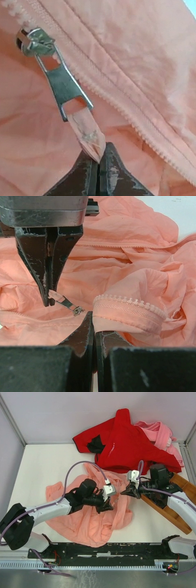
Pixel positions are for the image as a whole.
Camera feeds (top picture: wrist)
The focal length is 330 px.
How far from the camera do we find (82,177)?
10.0cm

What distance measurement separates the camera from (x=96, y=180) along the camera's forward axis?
0.100m

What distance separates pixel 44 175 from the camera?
0.711 ft

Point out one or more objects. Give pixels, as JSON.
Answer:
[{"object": "slider", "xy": [35, 42]}]

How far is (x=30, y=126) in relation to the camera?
0.730 ft

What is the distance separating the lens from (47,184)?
216 millimetres

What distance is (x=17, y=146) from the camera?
0.714 feet

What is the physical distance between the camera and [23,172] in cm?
21.4
